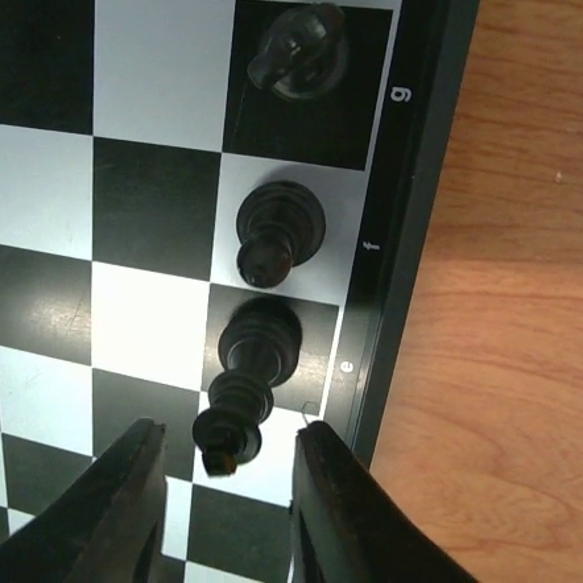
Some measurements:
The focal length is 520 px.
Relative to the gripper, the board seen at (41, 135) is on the left.
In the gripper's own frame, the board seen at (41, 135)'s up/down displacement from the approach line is 0.046m up.
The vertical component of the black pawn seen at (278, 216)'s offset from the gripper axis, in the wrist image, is 0.035m up.
